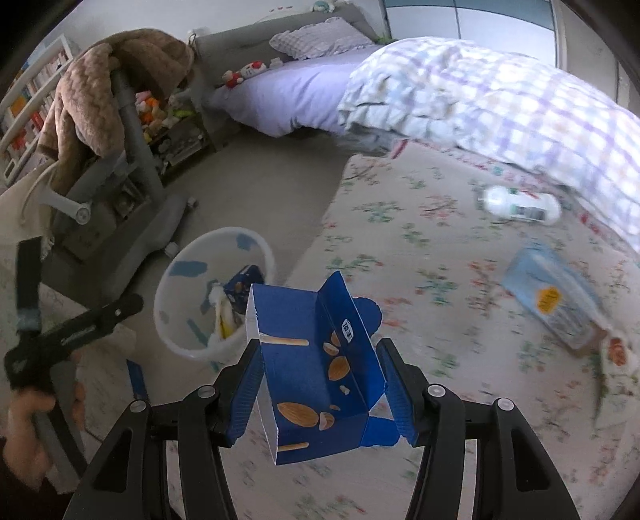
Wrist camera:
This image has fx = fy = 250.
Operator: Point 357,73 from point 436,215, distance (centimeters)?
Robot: Approximately 39.6cm.
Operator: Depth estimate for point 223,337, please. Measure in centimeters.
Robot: Its depth is about 34.4cm.
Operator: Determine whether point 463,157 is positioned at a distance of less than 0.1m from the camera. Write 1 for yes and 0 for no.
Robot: 0
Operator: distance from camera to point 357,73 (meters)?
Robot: Depth: 0.382m.
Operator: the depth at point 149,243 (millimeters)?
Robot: It's 783mm away.
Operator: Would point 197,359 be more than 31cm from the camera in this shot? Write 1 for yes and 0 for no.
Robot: 0
